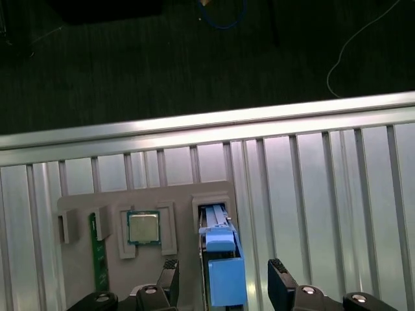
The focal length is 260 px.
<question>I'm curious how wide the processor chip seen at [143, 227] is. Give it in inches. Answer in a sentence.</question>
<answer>The breadth of the processor chip seen at [143, 227] is about 1.4 inches.</answer>
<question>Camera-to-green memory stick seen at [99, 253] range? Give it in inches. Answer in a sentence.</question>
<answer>The estimated depth of the green memory stick seen at [99, 253] from the camera is 11.0 inches.</answer>
